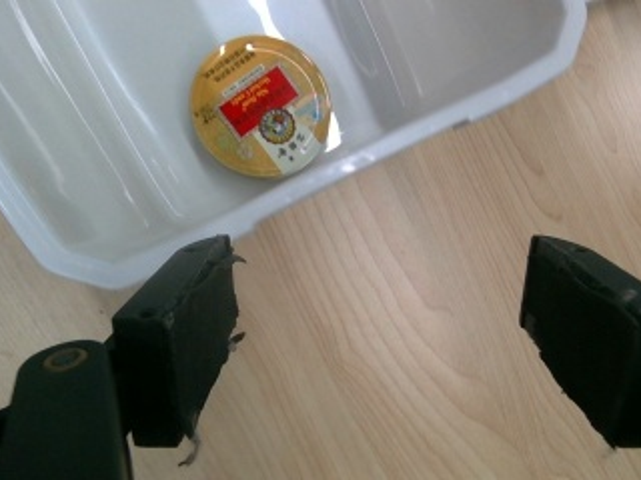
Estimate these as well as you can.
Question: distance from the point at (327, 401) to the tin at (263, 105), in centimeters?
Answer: 17.1 centimeters

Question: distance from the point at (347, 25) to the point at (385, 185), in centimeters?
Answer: 9.3 centimeters

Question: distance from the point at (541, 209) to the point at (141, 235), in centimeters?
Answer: 24.1 centimeters

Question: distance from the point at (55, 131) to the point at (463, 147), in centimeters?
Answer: 22.4 centimeters

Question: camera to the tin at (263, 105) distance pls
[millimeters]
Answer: 215 millimeters

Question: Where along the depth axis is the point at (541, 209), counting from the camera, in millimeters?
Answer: 271 millimeters

